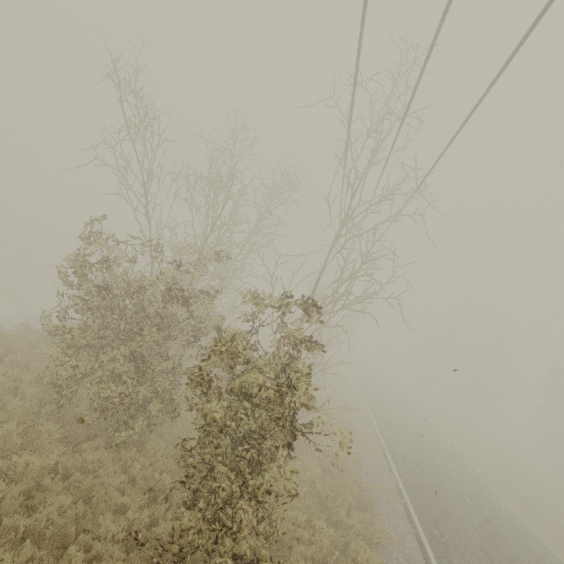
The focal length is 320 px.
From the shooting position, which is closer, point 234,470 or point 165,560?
point 234,470

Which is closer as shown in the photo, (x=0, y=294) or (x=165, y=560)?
(x=165, y=560)

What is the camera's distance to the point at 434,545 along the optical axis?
9.65 metres

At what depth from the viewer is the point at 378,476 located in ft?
43.9

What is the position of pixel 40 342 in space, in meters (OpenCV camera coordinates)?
(-9.20, 2.36, 12.61)

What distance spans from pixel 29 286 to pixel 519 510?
32.1 metres

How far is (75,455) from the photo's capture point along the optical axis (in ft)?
26.3

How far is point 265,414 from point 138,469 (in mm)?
5198

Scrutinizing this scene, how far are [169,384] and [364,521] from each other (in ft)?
24.7

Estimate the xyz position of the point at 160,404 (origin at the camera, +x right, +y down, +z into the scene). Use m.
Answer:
(-3.16, 3.24, 8.42)

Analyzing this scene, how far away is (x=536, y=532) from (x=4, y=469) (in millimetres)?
20726

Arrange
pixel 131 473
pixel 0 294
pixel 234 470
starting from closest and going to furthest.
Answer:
pixel 234 470 → pixel 131 473 → pixel 0 294

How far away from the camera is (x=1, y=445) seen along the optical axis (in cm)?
700

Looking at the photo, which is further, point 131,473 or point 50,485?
point 131,473

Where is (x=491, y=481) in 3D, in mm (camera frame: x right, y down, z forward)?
(13535, 12882, 19413)

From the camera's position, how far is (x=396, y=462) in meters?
15.3

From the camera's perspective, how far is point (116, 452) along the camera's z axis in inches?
321

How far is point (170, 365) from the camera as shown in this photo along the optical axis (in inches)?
344

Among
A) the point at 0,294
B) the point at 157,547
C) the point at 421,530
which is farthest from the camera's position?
the point at 0,294

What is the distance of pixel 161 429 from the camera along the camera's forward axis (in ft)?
33.0

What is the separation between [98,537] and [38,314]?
14.4 m

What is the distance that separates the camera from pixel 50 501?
611 cm
